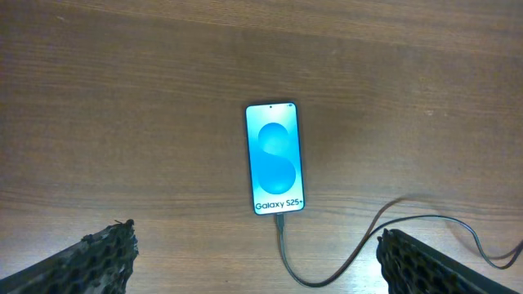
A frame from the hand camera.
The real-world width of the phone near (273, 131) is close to 7 cm.
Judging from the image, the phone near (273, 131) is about 16 cm long.
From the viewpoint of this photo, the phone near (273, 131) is 38 cm away.
